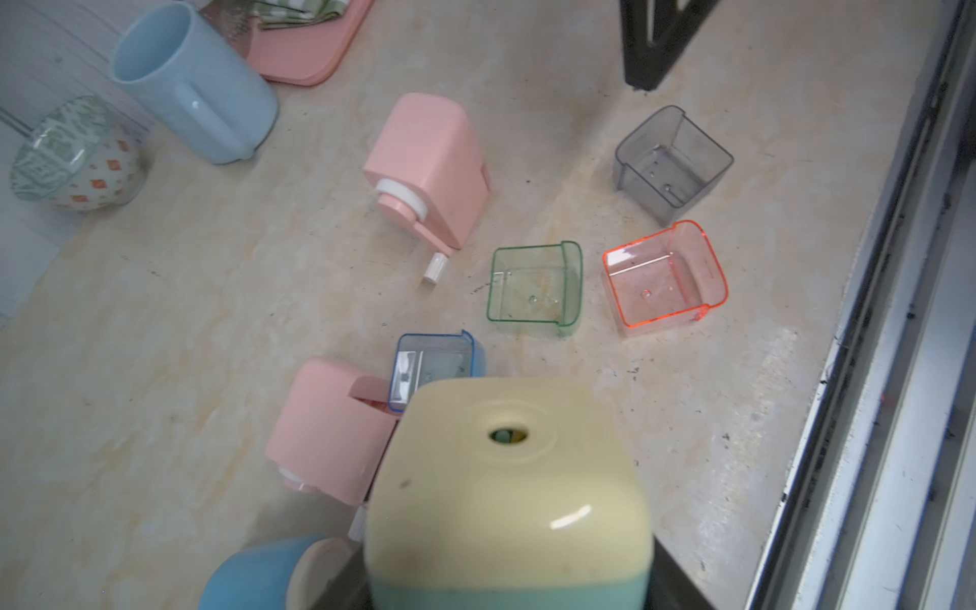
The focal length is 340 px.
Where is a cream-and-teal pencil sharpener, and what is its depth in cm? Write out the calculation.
Position in the image: (510, 517)
Edges: (372, 494), (644, 494)
Span in pixels = 644 − 372 = 272 px
True span ≈ 4.7 cm
Distance from the camera = focal length × true span / span in pixels = 340 × 4.7 / 272 = 5.9 cm
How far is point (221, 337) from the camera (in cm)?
29.1
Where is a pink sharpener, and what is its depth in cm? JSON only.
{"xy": [425, 170], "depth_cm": 20.6}
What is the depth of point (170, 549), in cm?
24.6
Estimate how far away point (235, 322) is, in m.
0.293
